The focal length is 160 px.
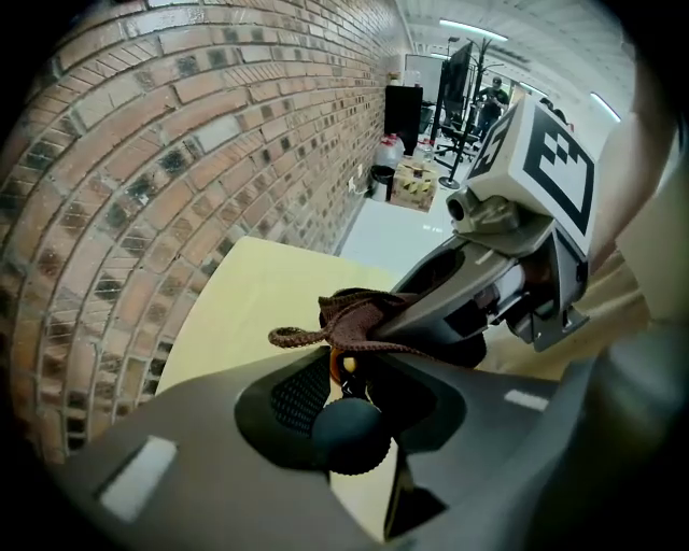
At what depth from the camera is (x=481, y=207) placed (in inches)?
3.35

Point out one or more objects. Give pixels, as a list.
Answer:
- bottle [351,432]

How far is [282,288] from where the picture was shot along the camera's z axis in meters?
0.319

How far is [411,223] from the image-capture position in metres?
1.411

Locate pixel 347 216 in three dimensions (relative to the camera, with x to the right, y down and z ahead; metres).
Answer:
(0.003, -0.417, 1.238)

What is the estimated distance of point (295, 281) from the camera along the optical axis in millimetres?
325

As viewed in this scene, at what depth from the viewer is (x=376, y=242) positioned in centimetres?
132.8

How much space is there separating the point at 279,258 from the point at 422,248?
3.961 feet

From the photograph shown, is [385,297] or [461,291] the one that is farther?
[385,297]

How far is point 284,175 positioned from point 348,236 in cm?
90.9

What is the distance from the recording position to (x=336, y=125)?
27.07 inches

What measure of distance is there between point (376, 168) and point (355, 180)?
42.9 cm

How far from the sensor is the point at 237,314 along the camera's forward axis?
29.5cm

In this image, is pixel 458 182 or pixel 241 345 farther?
pixel 458 182

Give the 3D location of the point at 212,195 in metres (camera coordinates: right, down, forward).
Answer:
(-0.316, -0.176, 0.299)

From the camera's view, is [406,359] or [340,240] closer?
[406,359]

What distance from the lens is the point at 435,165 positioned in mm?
1458

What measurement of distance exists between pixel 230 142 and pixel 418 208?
1547 mm
